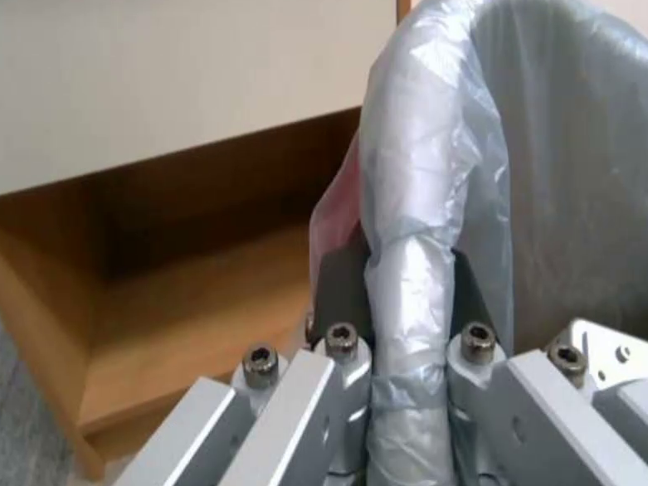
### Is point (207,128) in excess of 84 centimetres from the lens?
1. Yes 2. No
2

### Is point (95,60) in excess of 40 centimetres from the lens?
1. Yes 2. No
2

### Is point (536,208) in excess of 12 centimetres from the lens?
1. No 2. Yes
2

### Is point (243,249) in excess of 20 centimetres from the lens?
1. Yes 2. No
1

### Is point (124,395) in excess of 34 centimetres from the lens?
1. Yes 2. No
1

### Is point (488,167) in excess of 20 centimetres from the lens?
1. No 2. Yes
1

